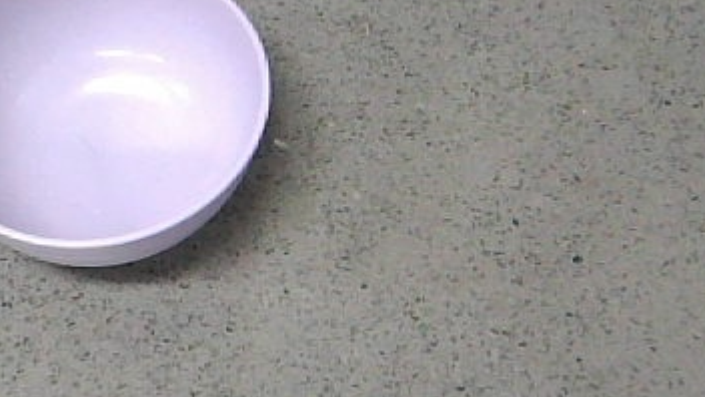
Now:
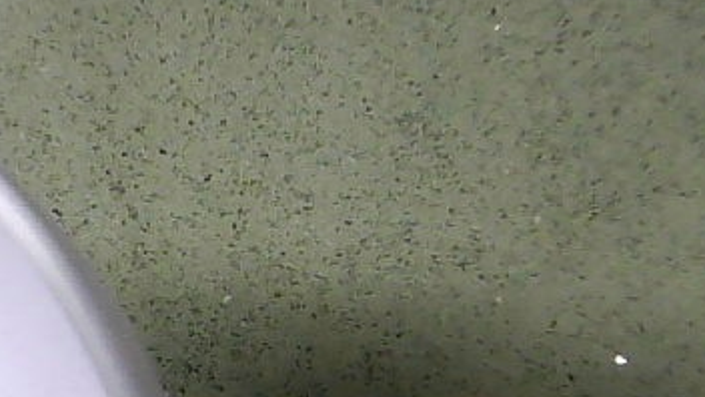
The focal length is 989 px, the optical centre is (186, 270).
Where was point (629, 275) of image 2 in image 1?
[562, 134]
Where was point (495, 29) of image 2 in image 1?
out of view
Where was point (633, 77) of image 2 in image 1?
out of view
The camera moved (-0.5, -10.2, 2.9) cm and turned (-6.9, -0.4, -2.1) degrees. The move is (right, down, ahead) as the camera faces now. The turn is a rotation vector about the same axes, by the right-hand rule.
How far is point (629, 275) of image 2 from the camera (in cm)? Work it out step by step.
In image 1: (562, 134)
Lens distortion: small
Corrected for the turn = (562, 134) rotated by (6.9, 0.4, 2.1) degrees = (586, 24)
Shift in y = 24 − 275 = -251 px
Pixels from centre = 24 − 270 = -246 px
Depth = (focal length × move down − pixels from centre × move ahead) ÷ shift = (989 × (-10.2) − (-246) × 2.9) ÷ (-251) = (-10087.8 − (-713.4)) ÷ (-251) = -9374.4 ÷ (-251) = 37.3 cm
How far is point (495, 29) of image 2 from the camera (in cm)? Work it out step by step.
In image 1: out of view, so can't triangulate
Depth by eye ≈ 41.6 cm
